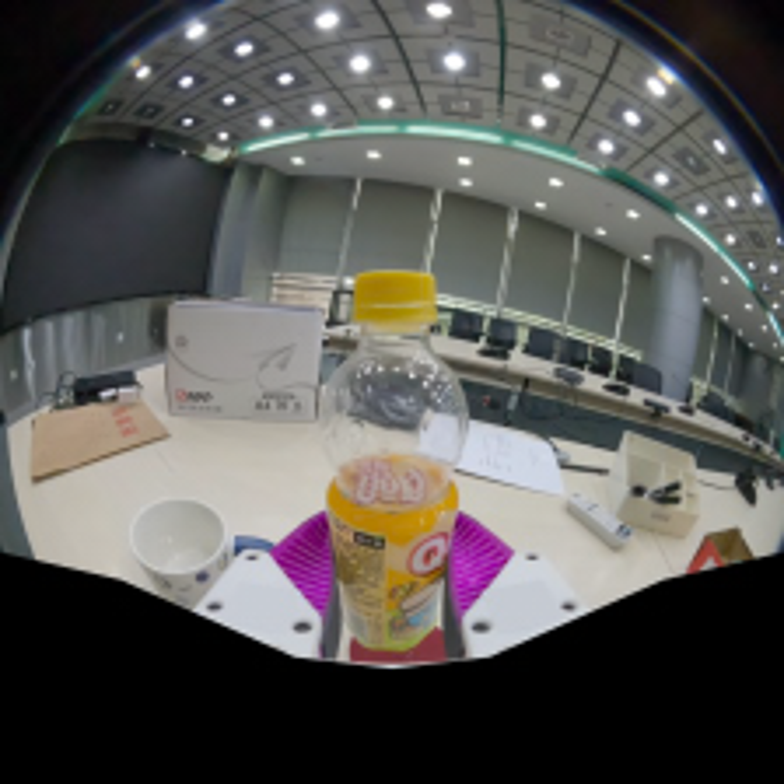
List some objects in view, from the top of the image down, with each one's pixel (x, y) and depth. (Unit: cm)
- black office chair: [463, 323]; 467.0 cm
- black office chair: [502, 334]; 480.0 cm
- black office chair: [540, 341]; 467.5 cm
- black office chair: [575, 351]; 471.4 cm
- white cardboard box: [225, 358]; 50.0 cm
- black office chair: [600, 358]; 489.3 cm
- black office chair: [628, 365]; 489.5 cm
- black office chair: [645, 376]; 256.2 cm
- black electronic device: [568, 376]; 167.1 cm
- white paper sheet: [491, 453]; 57.7 cm
- white power strip: [582, 509]; 39.2 cm
- white cup: [183, 547]; 22.2 cm

